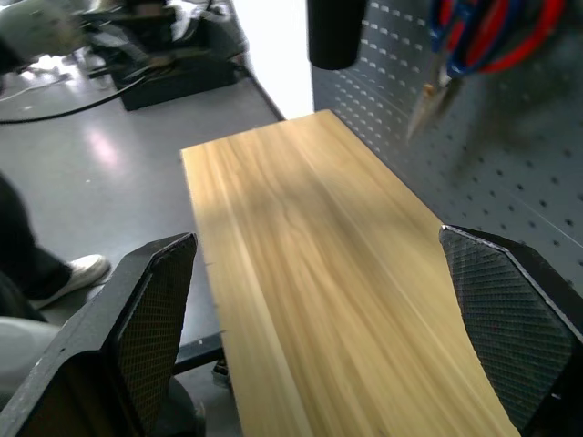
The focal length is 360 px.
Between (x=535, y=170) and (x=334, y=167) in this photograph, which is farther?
(x=334, y=167)

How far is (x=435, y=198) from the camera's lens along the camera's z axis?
0.439 m

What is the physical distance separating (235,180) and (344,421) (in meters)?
0.370

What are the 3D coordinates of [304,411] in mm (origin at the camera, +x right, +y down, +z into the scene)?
(16, 163, 300)

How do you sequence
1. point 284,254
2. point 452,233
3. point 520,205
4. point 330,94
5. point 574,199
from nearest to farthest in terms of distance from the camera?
point 452,233, point 574,199, point 520,205, point 284,254, point 330,94

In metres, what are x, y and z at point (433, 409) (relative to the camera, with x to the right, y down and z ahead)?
(0.119, 0.155, 0.286)

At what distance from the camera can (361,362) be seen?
0.323 metres

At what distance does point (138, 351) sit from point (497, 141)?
34.1 cm

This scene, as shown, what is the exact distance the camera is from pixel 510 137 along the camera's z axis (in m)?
0.299

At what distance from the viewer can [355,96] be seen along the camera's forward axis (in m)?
0.568

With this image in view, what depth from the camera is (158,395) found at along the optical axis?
73mm

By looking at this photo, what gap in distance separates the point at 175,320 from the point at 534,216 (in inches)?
12.81

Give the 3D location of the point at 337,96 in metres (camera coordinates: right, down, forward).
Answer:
(0.093, -0.217, 0.638)

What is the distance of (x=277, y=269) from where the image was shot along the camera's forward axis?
0.416 metres

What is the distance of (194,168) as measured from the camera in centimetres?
59.6

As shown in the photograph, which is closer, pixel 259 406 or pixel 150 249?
pixel 150 249

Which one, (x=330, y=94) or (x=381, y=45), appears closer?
(x=381, y=45)

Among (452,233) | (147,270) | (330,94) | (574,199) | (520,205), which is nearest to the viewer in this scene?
(147,270)

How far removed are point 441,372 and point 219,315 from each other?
0.221m

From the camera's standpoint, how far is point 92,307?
64 mm

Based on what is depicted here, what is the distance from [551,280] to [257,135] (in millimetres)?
615

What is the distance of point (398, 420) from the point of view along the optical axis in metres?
0.284

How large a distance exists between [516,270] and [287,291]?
33.2cm
